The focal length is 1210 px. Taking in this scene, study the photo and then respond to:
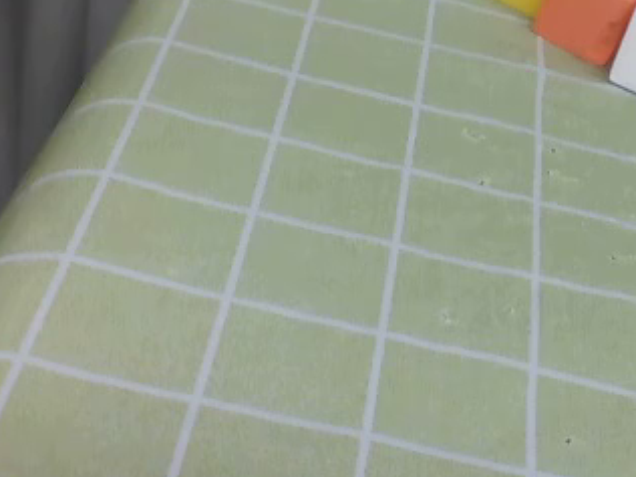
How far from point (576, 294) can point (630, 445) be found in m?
0.060

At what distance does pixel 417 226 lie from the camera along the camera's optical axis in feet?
1.333

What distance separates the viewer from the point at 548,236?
413 millimetres

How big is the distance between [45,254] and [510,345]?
0.142 m

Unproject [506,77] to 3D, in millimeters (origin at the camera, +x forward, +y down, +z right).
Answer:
(482, -65, 75)

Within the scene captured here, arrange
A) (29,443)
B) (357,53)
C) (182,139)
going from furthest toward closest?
(357,53) > (182,139) > (29,443)

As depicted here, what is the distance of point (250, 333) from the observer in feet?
1.175

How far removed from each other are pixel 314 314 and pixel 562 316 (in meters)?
0.081

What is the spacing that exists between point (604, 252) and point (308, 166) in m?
0.106

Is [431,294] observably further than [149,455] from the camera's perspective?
Yes

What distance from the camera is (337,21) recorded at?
19.32 inches

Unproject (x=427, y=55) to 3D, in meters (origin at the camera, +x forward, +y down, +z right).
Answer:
(0.483, -0.074, 0.044)

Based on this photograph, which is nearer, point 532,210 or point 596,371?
point 596,371

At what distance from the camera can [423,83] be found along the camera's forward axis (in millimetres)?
469

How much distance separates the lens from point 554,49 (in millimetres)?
505

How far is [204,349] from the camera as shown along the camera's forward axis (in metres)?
0.350

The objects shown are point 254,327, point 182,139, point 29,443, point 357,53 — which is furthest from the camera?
point 357,53

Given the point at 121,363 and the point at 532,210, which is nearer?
the point at 121,363

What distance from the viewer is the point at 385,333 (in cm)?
36.8

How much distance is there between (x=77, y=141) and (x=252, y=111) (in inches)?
2.48

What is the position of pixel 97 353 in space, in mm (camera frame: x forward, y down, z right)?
(343, 31, -60)

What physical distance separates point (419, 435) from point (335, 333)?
0.139ft

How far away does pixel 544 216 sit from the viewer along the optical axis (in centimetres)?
42.1
